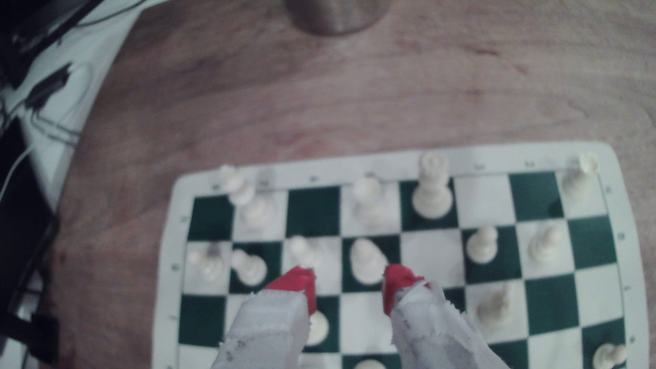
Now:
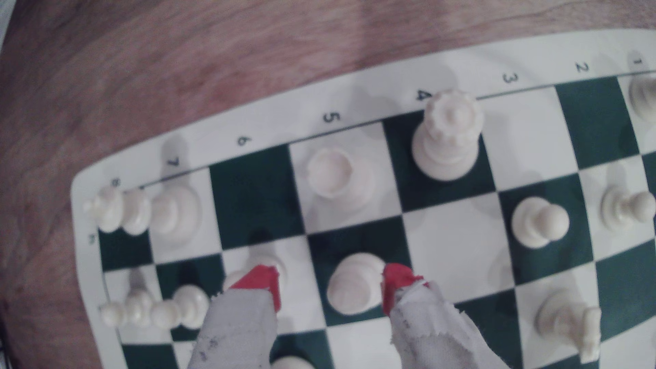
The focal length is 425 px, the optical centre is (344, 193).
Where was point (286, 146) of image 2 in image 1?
[339, 186]
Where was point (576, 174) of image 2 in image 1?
[514, 225]
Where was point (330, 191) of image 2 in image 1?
[364, 198]
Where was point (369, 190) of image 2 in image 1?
[384, 213]
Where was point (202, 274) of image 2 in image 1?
[266, 251]
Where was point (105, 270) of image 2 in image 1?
[188, 240]
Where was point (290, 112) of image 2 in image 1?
[346, 168]
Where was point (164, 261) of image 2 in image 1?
[239, 240]
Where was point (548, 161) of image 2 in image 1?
[495, 215]
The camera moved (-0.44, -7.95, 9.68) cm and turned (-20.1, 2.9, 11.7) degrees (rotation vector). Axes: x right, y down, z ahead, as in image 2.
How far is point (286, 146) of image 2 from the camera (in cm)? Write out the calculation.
In image 1: (339, 186)
Lens distortion: small
Corrected for the turn = (339, 186) rotated by (20.1, -2.9, -11.7) degrees = (299, 34)
Disparity in y = 34 - 146 = -112 px
Pixels from centre = 34 - 193 = -159 px
Depth = (focal length * move down - pixels from centre * move ahead) / disparity = (425 * (-7.95) - (-159) * 9.68) / (-112) = (-3378.75 - (-1539.12)) / (-112) = -1839.63 / (-112) = 16.4 cm
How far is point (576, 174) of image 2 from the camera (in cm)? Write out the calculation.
In image 1: (514, 225)
Lens distortion: too large to triangulate
Depth by eye ~ 14.5 cm
